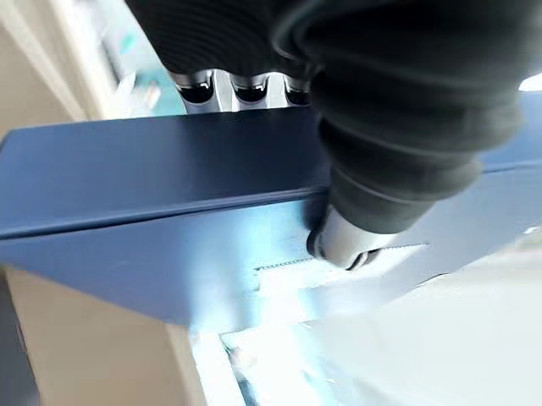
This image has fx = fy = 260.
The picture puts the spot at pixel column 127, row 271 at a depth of 13 centimeters.
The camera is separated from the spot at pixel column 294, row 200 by 10 centimeters.
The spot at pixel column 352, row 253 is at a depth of 10 centimeters.
